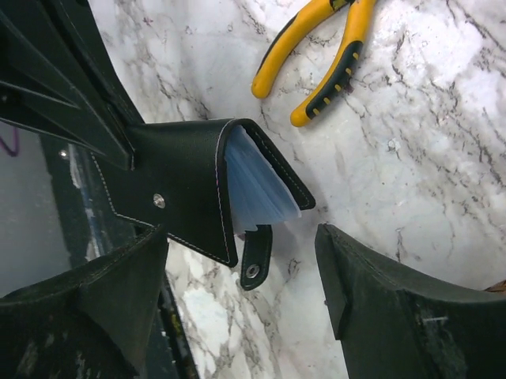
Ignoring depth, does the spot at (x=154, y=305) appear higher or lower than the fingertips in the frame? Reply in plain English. In the frame, the spot at (x=154, y=305) appears lower than the fingertips.
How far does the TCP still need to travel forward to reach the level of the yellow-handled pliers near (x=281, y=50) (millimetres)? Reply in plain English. The remaining forward travel before the fingers are even with the yellow-handled pliers near (x=281, y=50) is 121 millimetres.
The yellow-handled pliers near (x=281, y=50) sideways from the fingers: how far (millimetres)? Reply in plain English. With respect to the gripper tips, the lateral displacement of the yellow-handled pliers near (x=281, y=50) is 24 millimetres to the right.
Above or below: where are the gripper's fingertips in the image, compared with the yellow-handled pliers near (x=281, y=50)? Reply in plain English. The gripper's fingertips appear below the yellow-handled pliers near (x=281, y=50) in the image.
